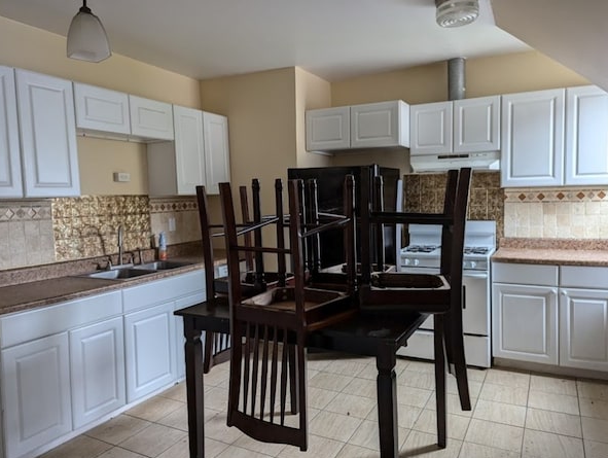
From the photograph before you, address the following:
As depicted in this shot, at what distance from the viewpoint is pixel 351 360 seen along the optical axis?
3.72m

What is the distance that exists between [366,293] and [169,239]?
2721mm

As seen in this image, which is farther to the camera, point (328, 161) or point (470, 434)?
point (328, 161)

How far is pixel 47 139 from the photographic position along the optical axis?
2770 mm

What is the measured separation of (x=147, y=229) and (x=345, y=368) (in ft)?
6.60

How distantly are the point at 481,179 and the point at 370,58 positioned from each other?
1.42 metres

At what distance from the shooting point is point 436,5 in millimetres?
2721

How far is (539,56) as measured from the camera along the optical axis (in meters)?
3.66

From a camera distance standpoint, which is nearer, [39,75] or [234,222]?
[234,222]

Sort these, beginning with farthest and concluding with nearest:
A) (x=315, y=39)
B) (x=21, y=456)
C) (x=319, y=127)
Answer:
1. (x=319, y=127)
2. (x=315, y=39)
3. (x=21, y=456)

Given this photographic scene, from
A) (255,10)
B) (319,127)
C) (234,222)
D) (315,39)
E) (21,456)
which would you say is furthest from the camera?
(319,127)

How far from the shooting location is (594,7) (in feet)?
5.04

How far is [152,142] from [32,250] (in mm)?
1303

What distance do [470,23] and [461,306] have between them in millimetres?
1898

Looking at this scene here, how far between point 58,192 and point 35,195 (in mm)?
145

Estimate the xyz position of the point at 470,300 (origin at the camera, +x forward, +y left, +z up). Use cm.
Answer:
(344, -128, -54)

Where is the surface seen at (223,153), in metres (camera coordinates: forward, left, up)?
(4.30, 0.76, 0.71)

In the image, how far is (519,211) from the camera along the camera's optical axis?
3826 millimetres

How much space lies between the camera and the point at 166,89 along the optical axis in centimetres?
403

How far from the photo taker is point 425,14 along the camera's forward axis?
9.54 ft

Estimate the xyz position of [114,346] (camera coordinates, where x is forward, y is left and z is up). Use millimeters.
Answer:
(2825, 1173, -728)

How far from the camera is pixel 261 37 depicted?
3268 mm

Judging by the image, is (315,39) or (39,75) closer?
(39,75)
